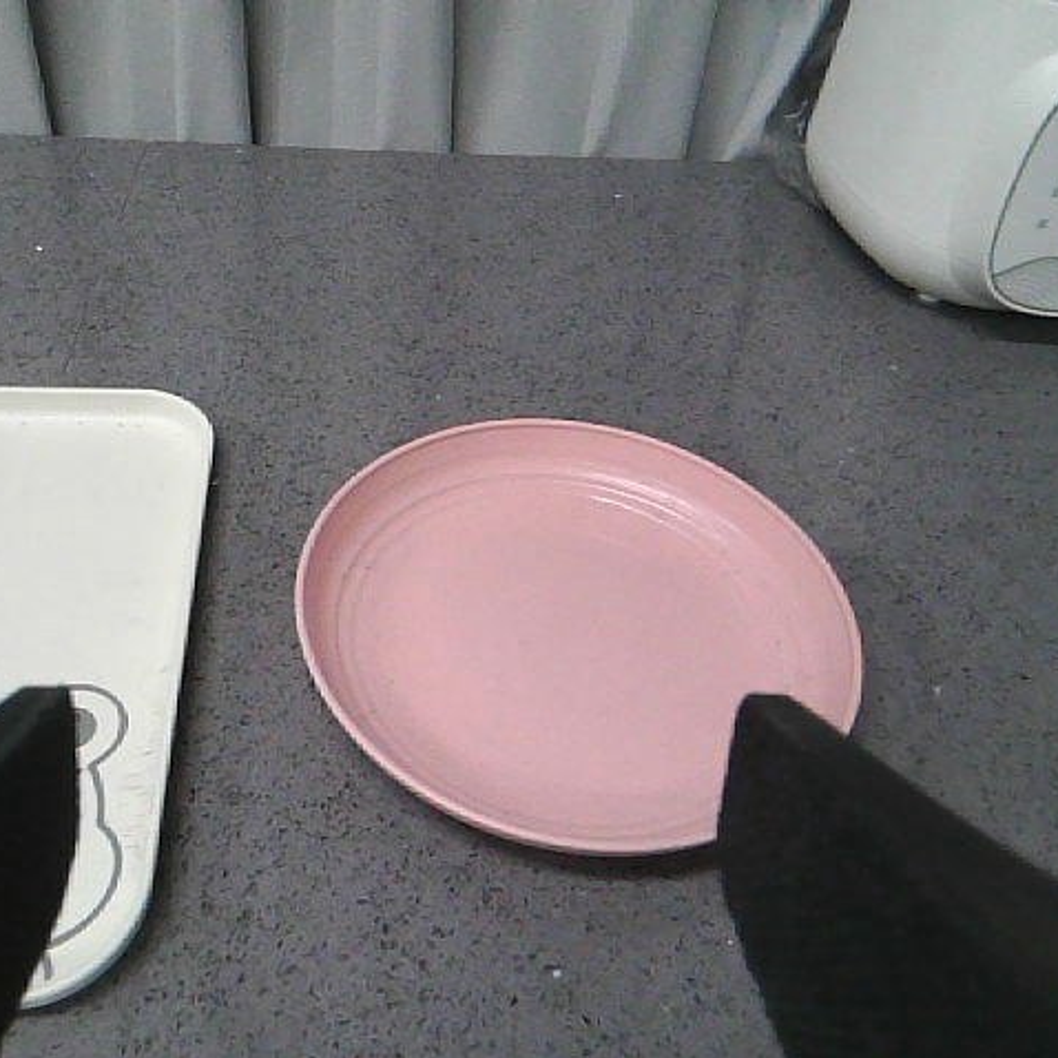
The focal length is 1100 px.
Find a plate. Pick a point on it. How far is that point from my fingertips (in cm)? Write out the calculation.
Where the fingertips would meet: at (413, 771), depth ≈ 12.0 cm
Plate: at (547, 607), depth ≈ 41.6 cm
Ahead = object depth − fingertip depth = 41.6 − 12.0 = 29.6 cm
Right of the fingertips ≈ 5.1 cm
Down from the fingertips ≈ 1.2 cm
Distance = √(ahead² + right² + down²) = √(29.6² + 5.1² + 1.2²) = 30.1 cm
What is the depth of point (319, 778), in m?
0.363
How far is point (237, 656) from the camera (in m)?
0.398
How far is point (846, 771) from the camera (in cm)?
9.8
